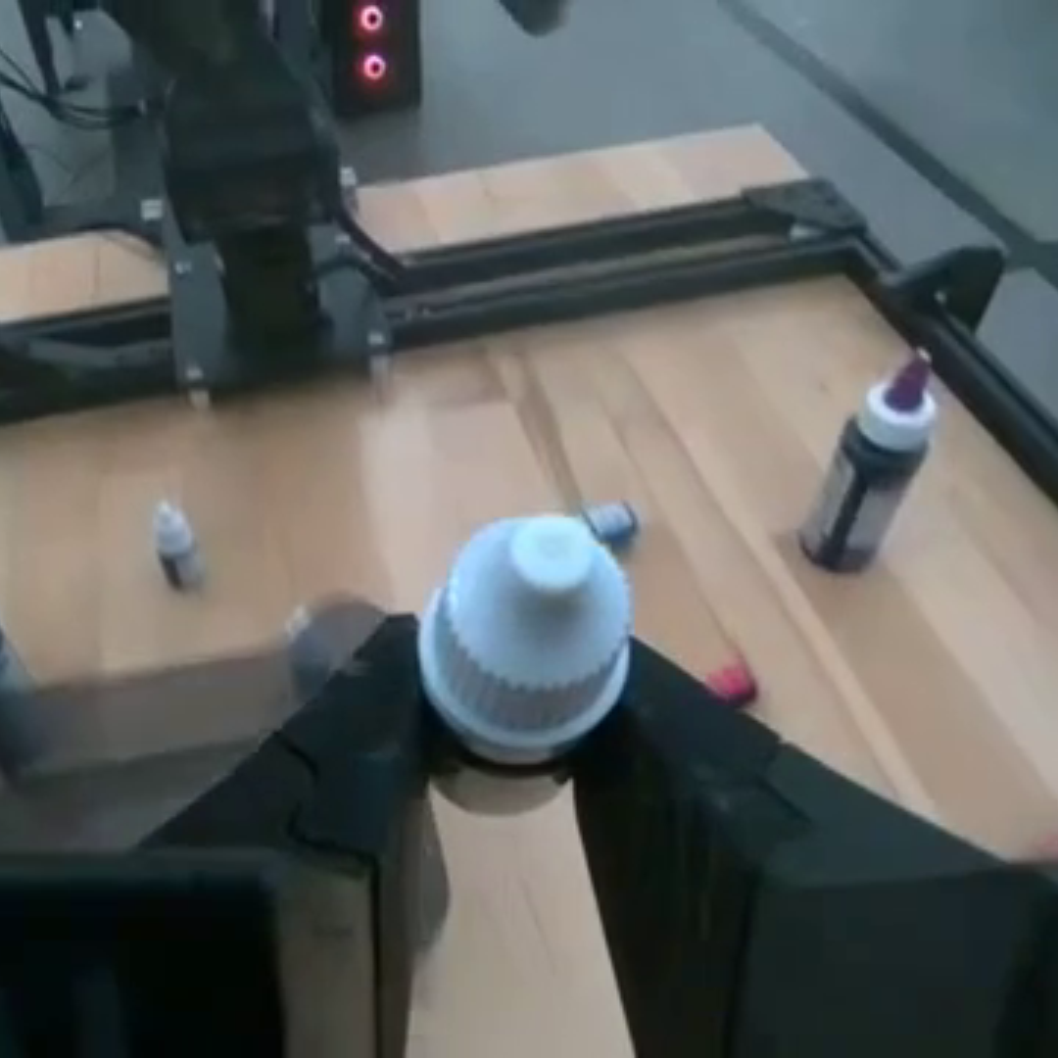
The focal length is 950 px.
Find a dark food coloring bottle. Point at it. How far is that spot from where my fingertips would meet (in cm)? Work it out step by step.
Where the fingertips would meet: pixel (491, 691), depth ~ 10.9 cm
Dark food coloring bottle: pixel (886, 436), depth ~ 40.4 cm
Forward = object depth - fingertip depth = 40.4 - 10.9 = 29.5 cm
Right of the fingertips ~ 19.7 cm
Down from the fingertips ~ -5.8 cm
Total distance = sqrt(forward**2 + right**2 + down**2) = sqrt(29.5**2 + 19.7**2 + (-5.8)**2) = 35.9 cm
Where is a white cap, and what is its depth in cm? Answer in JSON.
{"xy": [527, 612], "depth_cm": 7.2}
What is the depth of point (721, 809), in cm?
6.6
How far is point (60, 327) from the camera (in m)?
0.59
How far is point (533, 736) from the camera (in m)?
0.08
